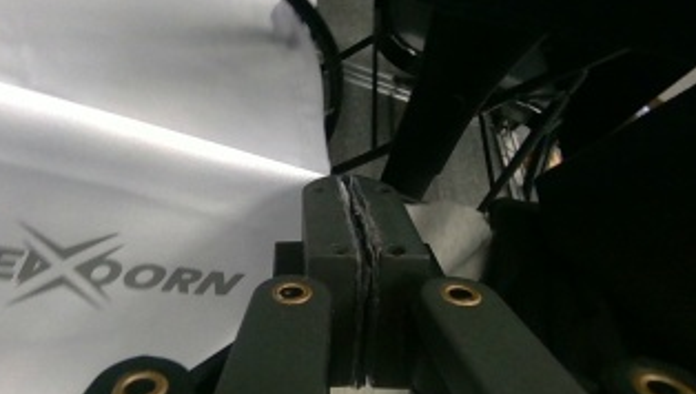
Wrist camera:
From the viewpoint of this photo, pixel x=302, y=286 is 2.9 inches away.
Of pixel x=373, y=299 and pixel x=78, y=40, the camera is farther from pixel x=78, y=40.
When pixel x=584, y=280 and pixel x=402, y=100 are compared by camera distance, the farther is pixel x=402, y=100.
The z-distance from the camera to pixel x=353, y=299 is 3.3 inches.
Pixel x=160, y=27 sits 9.7 inches from the camera.
A string stretched from pixel x=302, y=286 to pixel x=353, y=299 would measure 0.5 inches.
